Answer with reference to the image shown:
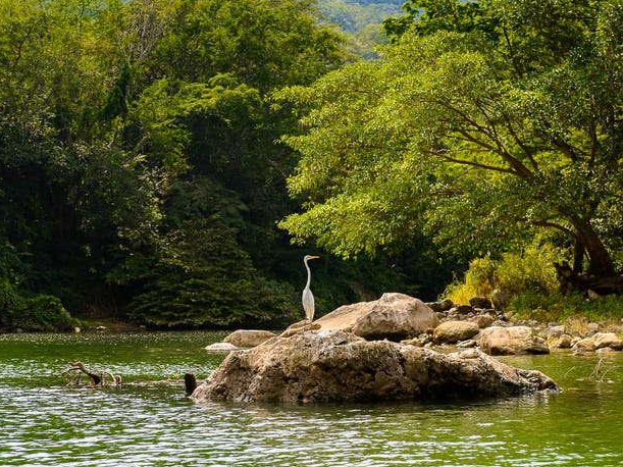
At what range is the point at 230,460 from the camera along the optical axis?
39.2 ft

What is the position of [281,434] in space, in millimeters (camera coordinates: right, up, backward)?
(-382, -2605, -13716)

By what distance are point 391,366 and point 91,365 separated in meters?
11.5

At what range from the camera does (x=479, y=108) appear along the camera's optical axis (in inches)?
1241

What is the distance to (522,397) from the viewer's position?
1767 cm

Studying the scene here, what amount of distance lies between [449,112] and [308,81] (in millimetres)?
33258

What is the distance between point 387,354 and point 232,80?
1834 inches

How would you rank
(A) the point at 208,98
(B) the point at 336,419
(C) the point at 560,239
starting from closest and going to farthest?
(B) the point at 336,419, (C) the point at 560,239, (A) the point at 208,98

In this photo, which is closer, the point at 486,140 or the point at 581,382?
the point at 581,382

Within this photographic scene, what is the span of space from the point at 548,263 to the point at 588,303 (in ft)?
12.9

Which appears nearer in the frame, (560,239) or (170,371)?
(170,371)

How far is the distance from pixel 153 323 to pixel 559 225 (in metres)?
25.2

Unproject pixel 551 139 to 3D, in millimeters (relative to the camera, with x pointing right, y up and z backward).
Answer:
(7305, 2875, -32166)

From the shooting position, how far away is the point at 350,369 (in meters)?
17.3

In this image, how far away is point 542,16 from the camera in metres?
33.9

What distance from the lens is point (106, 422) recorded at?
599 inches

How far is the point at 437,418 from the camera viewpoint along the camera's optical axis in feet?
49.8

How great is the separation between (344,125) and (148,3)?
30.6 metres

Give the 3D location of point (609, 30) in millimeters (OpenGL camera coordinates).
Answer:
(8135, 5558, -28791)

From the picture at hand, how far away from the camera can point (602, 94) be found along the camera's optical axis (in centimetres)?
2900

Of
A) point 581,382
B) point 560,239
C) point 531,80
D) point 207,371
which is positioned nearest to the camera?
point 581,382

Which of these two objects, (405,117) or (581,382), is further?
(405,117)

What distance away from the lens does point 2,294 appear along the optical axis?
161 feet
